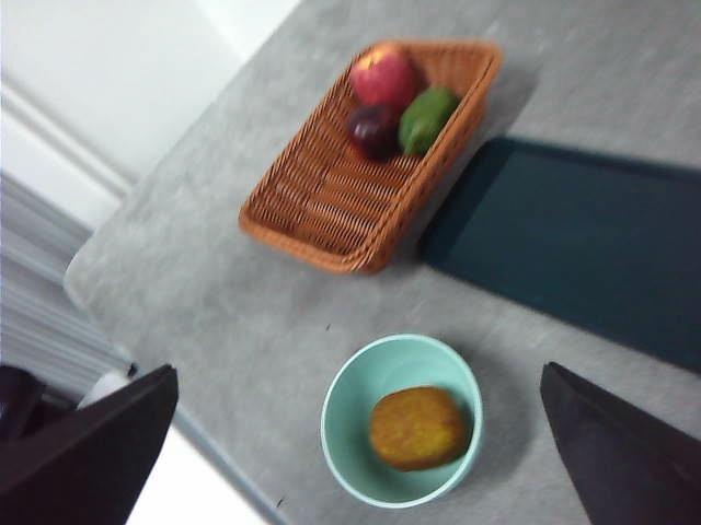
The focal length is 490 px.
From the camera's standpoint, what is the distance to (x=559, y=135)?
48.0cm

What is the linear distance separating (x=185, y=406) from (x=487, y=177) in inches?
15.05

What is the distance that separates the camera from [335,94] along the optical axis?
0.574m

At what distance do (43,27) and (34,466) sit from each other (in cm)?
139.4

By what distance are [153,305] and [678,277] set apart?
55.0 centimetres

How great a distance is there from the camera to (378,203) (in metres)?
0.524

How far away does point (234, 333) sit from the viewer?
53.0 centimetres

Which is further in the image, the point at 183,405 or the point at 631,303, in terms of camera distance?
the point at 183,405

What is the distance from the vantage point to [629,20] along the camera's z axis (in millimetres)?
521

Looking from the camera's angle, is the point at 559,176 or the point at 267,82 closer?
the point at 559,176

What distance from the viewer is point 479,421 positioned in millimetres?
327

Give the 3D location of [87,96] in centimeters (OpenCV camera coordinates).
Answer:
(-70.1, -42.4, 127.9)

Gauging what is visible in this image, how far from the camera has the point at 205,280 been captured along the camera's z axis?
0.596 m

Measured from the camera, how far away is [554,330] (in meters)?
0.384

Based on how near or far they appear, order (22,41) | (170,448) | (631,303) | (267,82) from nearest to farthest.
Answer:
1. (631,303)
2. (170,448)
3. (267,82)
4. (22,41)

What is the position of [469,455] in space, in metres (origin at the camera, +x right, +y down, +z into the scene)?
(0.071, 0.126, 0.320)

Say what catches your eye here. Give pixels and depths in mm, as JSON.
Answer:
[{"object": "red fruit", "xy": [385, 76], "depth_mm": 531}, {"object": "plate", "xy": [578, 248], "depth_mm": 407}, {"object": "green fruit", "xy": [424, 119], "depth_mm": 489}, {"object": "dark purple fruit", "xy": [372, 129], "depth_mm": 512}, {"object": "mint-green ribbed bowl", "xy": [349, 421], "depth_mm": 386}, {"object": "brown wicker basket", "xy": [362, 152], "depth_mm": 538}]

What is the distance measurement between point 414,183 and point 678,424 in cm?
26.8
